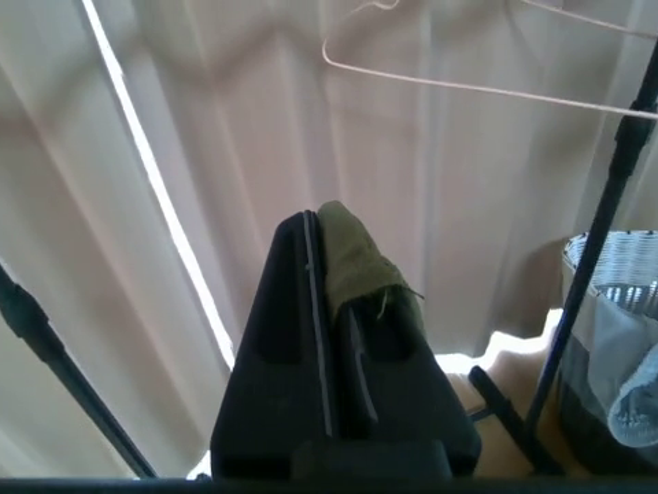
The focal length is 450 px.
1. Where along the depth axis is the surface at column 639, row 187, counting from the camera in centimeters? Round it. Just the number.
100
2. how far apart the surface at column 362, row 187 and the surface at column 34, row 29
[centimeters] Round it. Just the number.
46
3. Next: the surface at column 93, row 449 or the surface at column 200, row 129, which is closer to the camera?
surface at column 200, row 129
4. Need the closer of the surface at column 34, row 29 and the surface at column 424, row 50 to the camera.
surface at column 34, row 29
